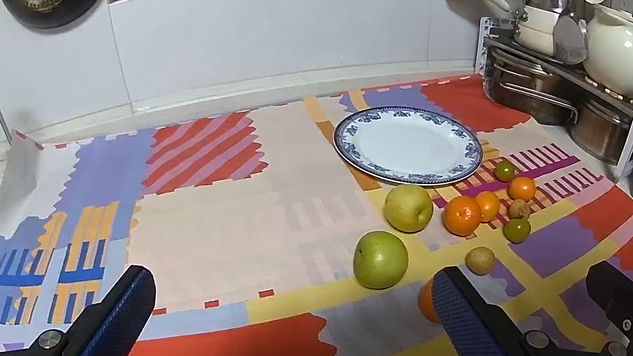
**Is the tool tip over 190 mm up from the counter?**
No.

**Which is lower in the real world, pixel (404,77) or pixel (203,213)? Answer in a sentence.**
Pixel (203,213) is lower.

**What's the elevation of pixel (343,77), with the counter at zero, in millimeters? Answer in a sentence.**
It's 43 mm up.

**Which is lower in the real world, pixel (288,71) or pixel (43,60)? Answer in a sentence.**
Pixel (288,71) is lower.

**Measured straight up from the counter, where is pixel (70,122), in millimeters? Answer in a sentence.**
Its height is 56 mm.

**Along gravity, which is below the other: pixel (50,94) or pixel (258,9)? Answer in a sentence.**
Pixel (50,94) is lower.

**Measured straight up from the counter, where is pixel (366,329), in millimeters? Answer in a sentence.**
It's 0 mm up.

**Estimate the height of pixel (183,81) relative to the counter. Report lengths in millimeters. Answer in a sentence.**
Its height is 79 mm.

